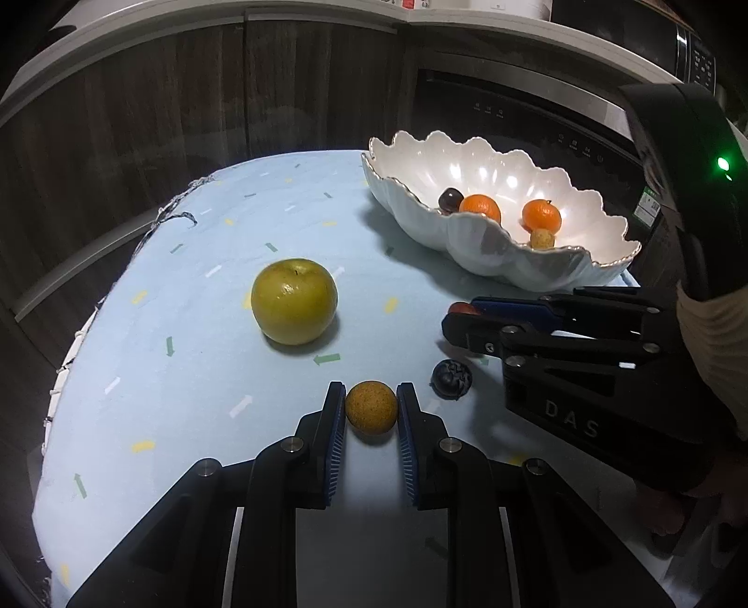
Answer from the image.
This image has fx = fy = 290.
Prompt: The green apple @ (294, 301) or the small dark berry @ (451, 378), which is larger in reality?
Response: the green apple

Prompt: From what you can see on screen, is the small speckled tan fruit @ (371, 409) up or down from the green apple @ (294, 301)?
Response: down

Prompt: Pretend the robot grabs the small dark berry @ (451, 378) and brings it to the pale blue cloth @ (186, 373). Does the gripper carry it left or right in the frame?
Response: left

